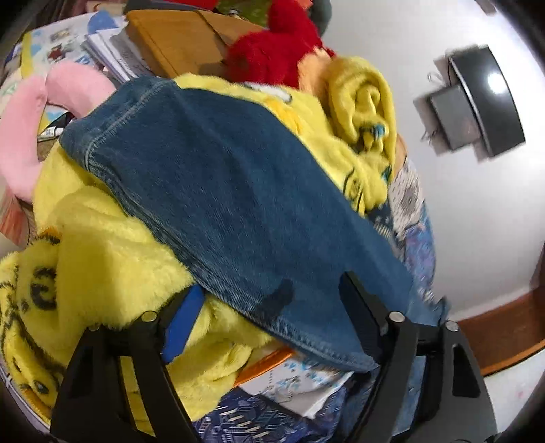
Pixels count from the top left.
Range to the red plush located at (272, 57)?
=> 19.0 cm
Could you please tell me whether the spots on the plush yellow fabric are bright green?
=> No, they are dark.
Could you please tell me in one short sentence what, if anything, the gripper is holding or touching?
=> The gripper's fingers appear to be touching or right up against the pile of fabric, but a firm grasp isn't clear.
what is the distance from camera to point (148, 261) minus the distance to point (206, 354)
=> -2.8 cm
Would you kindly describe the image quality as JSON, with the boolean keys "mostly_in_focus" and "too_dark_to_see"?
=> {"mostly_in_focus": true, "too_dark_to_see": false}
